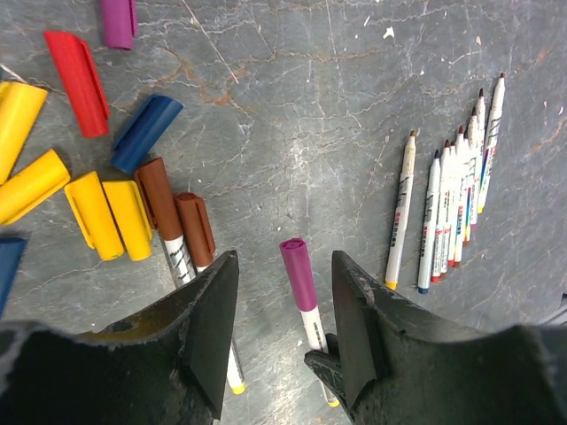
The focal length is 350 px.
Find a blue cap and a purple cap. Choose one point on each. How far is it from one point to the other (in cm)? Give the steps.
Blue cap: pixel (160, 110), depth ≈ 16.0 cm
Purple cap: pixel (294, 248), depth ≈ 15.5 cm
Gap across the image ≈ 8.9 cm
Depth gap = 16.0 - 15.5 = 0.5 cm
Straight-line distance = sqrt(gap across the image^2 + depth gap^2) = sqrt(8.9^2 + 0.5^2) = 8.9 cm
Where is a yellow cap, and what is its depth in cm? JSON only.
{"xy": [46, 174], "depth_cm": 14.2}
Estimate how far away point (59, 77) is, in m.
0.144
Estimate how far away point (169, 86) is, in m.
0.169
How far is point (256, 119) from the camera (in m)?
0.198
